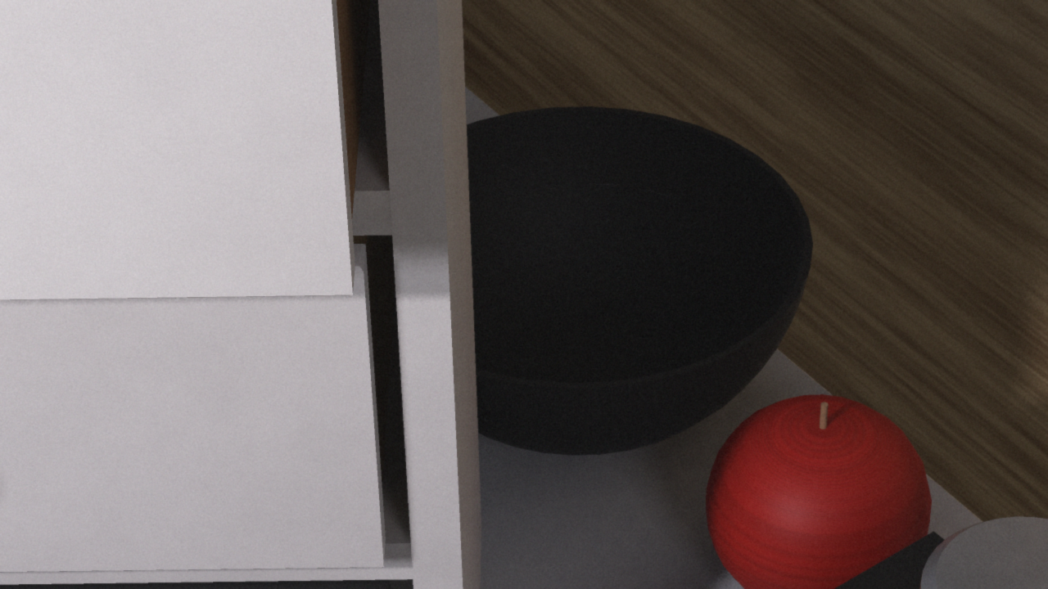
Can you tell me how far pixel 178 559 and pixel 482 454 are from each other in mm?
271

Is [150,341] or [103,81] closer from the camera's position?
[103,81]

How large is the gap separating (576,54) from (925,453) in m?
0.302

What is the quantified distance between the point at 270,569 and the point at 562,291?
328 mm

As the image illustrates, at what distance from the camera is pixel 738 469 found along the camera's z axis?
949 mm

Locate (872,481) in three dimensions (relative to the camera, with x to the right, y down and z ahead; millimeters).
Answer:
(119, 64, 936)

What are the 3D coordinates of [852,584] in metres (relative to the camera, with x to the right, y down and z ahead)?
(0.108, 0.096, 0.904)

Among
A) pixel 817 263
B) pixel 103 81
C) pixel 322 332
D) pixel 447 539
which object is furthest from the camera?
pixel 817 263

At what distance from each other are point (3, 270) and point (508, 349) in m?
0.429

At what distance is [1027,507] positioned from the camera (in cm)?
125.8

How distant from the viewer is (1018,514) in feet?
4.156

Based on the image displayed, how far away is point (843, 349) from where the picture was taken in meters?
1.344

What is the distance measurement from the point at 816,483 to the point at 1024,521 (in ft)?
0.361

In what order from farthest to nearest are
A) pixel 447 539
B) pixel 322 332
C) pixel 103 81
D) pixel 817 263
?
pixel 817 263
pixel 447 539
pixel 322 332
pixel 103 81

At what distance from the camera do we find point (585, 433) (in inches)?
39.06

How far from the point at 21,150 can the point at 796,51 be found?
676 millimetres

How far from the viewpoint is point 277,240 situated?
0.677 m

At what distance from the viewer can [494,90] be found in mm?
1561

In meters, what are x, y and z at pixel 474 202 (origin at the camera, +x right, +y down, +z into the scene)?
(-0.020, -0.037, 1.108)

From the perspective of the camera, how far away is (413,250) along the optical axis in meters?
0.737

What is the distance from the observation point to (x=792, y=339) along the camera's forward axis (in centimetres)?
138.2

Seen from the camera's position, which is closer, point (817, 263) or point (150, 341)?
point (150, 341)

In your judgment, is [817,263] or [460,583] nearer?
[460,583]
